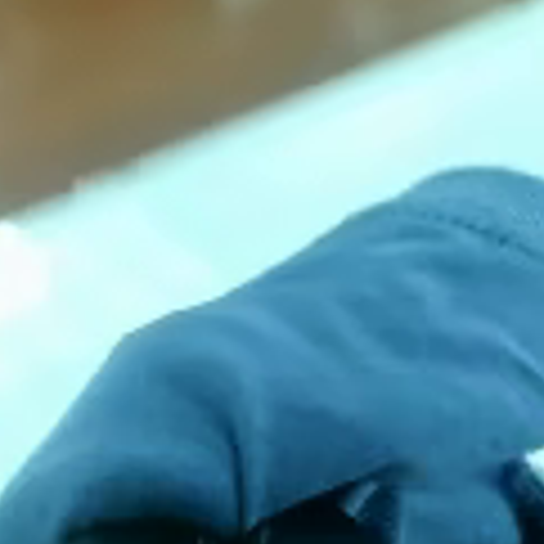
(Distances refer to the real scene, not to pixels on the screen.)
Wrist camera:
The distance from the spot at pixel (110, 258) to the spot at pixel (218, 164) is 8 inches.
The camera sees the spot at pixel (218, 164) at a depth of 42 inches.
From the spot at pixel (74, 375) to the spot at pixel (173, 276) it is 6 inches.
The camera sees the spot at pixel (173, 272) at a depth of 37 inches.
